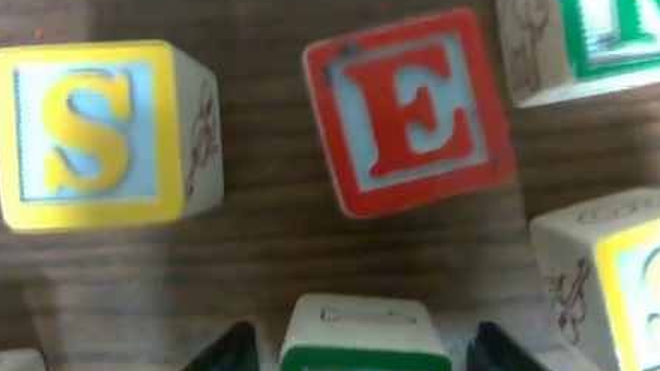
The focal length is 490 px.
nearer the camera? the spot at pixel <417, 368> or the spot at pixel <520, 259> the spot at pixel <417, 368>
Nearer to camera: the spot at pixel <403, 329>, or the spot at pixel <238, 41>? the spot at pixel <403, 329>
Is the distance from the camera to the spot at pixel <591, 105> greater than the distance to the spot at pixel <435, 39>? yes
